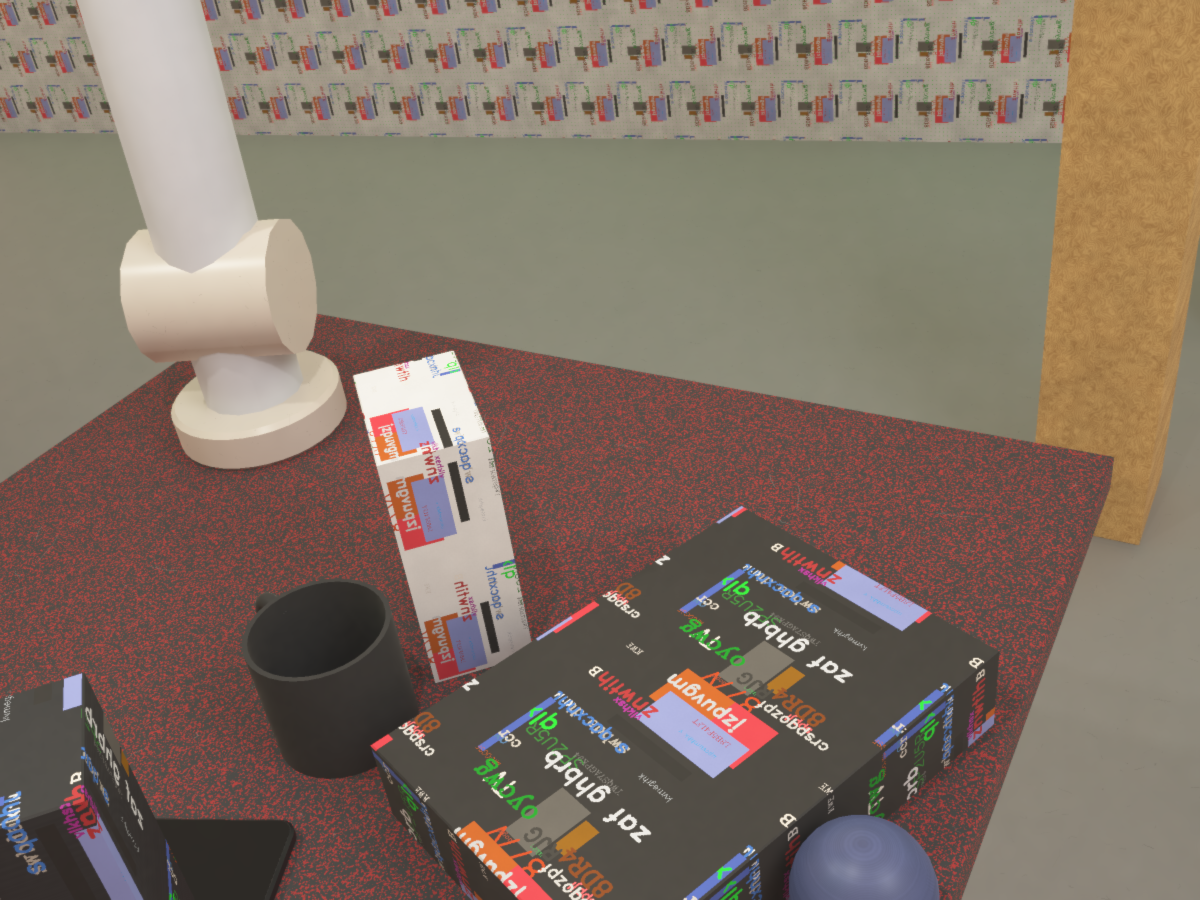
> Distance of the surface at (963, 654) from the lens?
Along the camera's viewing axis, the surface at (963, 654) is 65.1 cm out.
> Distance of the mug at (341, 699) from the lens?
Along the camera's viewing axis, the mug at (341, 699) is 67.7 cm out.
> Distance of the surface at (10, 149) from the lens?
Along the camera's viewing axis, the surface at (10, 149) is 406.2 cm out.
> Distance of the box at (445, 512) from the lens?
Along the camera's viewing axis, the box at (445, 512) is 69.8 cm out.
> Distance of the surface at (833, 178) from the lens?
Along the camera's viewing axis, the surface at (833, 178) is 308.0 cm out.
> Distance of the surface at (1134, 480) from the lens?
Along the camera's viewing axis, the surface at (1134, 480) is 179.2 cm out.
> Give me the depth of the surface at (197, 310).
The z-distance from the camera to the surface at (197, 310) is 92.2 cm.
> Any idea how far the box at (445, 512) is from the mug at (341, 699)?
The box at (445, 512) and the mug at (341, 699) sit about 11.5 cm from each other.
